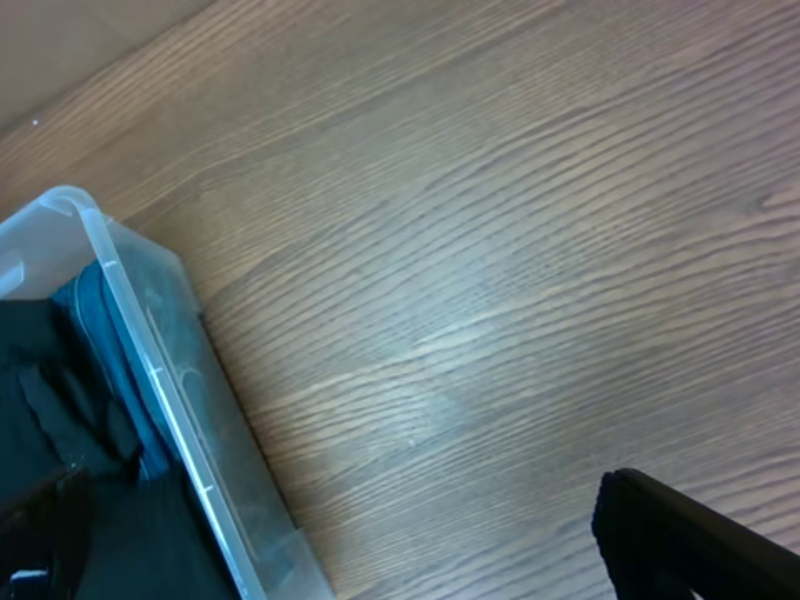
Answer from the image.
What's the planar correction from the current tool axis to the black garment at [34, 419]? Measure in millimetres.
Left: 231 mm, down: 174 mm.
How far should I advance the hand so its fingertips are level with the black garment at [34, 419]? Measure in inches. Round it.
10 in.
